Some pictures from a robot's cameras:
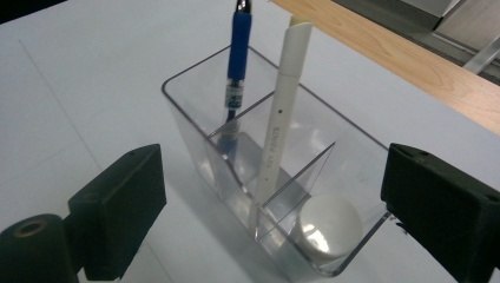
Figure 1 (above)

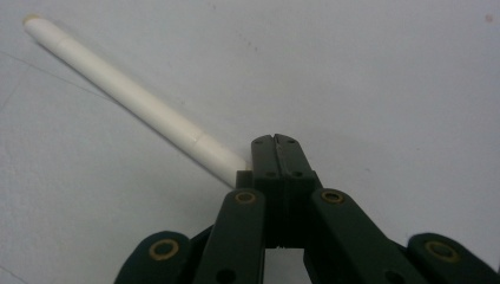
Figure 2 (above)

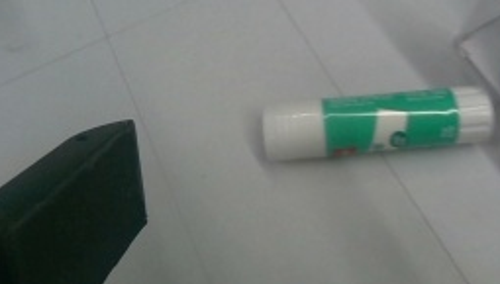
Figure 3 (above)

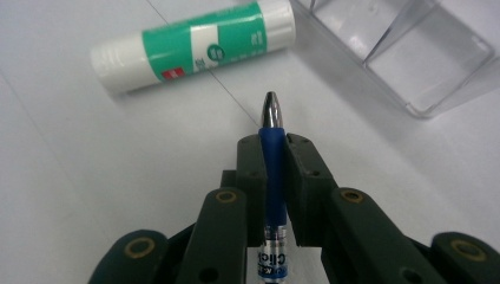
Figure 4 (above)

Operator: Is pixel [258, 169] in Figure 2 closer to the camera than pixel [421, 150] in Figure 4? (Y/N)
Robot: Y
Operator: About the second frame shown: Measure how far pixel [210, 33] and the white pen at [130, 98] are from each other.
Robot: 54 millimetres
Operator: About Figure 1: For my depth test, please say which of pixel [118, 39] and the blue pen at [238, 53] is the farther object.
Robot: Pixel [118, 39]
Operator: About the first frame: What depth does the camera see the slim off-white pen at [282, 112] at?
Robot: 145 millimetres
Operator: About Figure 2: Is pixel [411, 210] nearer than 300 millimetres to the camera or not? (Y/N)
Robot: Y
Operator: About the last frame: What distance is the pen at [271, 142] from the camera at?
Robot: 97 millimetres
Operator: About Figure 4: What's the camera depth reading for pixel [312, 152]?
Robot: 88 millimetres
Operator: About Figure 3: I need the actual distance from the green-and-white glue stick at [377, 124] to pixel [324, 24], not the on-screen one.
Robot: 76 millimetres
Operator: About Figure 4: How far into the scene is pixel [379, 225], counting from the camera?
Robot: 59 millimetres
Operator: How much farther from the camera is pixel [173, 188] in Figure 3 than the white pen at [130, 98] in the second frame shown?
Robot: 81 millimetres
